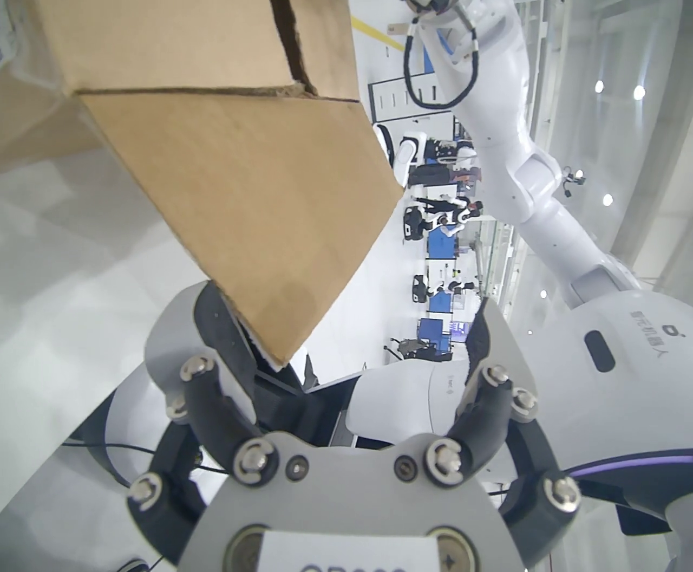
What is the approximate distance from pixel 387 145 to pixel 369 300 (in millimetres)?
1647

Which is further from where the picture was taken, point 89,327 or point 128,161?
point 89,327

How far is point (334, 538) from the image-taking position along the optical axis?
45 mm

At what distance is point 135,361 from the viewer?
234mm

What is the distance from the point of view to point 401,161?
210.4 cm

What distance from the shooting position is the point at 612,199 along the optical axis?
476.8 centimetres

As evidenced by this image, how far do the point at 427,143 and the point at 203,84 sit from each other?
2.275 m

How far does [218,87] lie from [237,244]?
0.249 ft

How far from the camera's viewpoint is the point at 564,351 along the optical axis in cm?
36.8

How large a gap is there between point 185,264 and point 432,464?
1.005ft

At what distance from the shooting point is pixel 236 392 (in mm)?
83

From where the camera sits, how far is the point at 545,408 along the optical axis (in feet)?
1.095

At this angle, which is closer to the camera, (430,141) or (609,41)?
(430,141)

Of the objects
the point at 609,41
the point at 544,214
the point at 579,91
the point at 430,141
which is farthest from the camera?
the point at 579,91

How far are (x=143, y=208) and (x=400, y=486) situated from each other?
29.9cm

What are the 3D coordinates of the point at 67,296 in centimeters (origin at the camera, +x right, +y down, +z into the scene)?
(-22.2, 0.8, 18.6)

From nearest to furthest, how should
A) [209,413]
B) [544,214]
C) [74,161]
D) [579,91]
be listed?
[209,413] < [74,161] < [544,214] < [579,91]

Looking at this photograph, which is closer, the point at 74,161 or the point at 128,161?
the point at 128,161

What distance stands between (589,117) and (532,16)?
88.90 inches

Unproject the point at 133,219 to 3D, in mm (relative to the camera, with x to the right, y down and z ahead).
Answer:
(-202, -60, 228)

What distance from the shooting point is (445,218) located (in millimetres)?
4668

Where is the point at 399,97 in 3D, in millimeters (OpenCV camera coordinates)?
(458, -1894, 2548)

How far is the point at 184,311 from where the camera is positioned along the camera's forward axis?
9.0 centimetres
